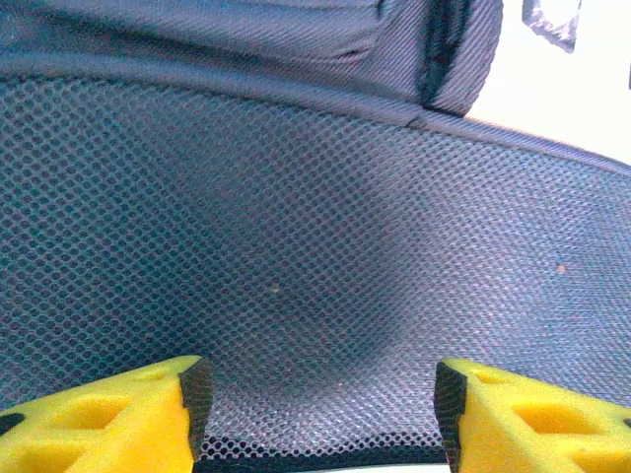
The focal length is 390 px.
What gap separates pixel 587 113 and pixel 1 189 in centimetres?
16.6

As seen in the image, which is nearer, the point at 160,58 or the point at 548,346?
the point at 160,58

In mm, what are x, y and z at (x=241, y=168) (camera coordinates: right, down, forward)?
(-19, -18, 100)

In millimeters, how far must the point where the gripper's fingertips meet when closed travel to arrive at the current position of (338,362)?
17

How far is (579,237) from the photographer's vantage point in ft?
0.409

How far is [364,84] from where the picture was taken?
0.107 metres

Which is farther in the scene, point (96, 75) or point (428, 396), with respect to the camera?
point (428, 396)

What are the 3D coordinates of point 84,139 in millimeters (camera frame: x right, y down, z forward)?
(-55, -23, 90)

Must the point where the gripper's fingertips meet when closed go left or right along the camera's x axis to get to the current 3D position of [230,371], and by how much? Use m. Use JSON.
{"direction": "left", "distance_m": 0.024}

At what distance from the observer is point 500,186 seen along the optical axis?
0.117 metres

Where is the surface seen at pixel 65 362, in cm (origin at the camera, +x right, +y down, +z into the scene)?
(-6.0, 3.0, 9.2)

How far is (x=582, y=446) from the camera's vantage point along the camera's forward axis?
0.056m

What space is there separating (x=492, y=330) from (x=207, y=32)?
0.383 ft

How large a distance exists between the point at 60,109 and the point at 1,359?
60 millimetres

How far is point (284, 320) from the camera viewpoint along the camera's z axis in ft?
0.344

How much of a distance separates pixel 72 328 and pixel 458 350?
0.107 metres

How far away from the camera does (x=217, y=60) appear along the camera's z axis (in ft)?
0.319

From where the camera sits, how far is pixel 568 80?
0.120m

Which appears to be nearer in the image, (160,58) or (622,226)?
(160,58)

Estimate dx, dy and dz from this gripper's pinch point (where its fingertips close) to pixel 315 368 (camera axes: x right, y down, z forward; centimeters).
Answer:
(-0.1, 0.3, 1.5)

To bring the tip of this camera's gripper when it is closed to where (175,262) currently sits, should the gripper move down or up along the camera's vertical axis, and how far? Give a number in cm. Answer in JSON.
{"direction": "up", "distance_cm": 2.7}

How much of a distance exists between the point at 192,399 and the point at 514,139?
11.4 cm

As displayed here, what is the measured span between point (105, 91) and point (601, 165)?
149 millimetres

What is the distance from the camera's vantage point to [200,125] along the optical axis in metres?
0.097

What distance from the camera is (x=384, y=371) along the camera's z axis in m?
0.113
